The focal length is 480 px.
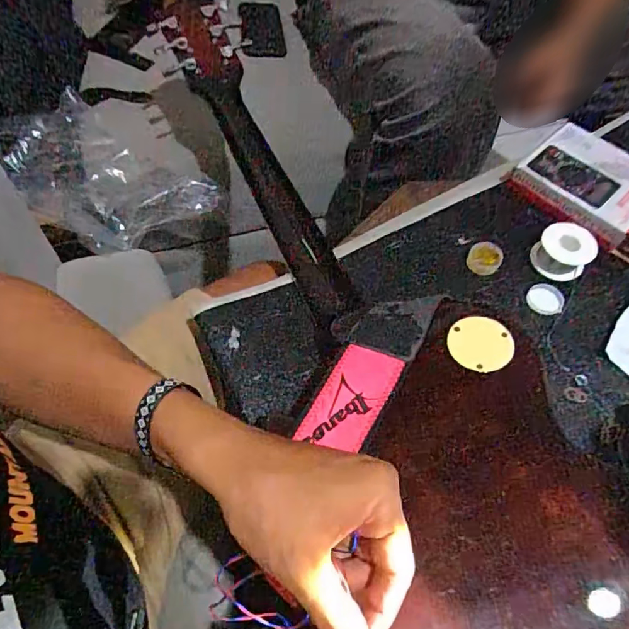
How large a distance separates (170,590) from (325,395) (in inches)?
11.31

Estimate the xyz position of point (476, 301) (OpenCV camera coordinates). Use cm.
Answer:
(16.2, -1.0, 50.3)

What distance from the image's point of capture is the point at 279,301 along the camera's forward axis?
0.489 metres

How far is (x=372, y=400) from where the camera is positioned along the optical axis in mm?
373

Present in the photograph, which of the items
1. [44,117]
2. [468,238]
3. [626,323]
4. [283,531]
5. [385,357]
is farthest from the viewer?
[44,117]

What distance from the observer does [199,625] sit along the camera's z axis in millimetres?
467

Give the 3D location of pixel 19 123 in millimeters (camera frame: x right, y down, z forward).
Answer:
(-429, -274, 702)

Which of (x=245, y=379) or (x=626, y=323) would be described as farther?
(x=626, y=323)

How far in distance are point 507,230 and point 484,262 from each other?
5.6 centimetres

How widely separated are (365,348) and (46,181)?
1.947ft

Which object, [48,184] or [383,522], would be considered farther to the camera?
[48,184]

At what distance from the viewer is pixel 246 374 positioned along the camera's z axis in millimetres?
443

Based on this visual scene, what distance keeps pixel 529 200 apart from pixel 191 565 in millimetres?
537

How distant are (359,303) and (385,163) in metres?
0.296

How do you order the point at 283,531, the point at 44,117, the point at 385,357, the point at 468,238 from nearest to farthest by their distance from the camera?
1. the point at 283,531
2. the point at 385,357
3. the point at 468,238
4. the point at 44,117

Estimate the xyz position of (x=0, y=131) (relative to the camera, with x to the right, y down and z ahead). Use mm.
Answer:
(-457, -263, 701)

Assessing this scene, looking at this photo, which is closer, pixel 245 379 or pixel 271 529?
pixel 271 529

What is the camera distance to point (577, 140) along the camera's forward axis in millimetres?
603

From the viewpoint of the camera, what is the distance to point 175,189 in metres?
0.725

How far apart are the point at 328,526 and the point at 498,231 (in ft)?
1.382

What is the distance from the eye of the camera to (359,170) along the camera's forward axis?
725mm

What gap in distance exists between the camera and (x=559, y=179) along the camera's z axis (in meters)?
0.571

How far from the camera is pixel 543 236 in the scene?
1.718ft
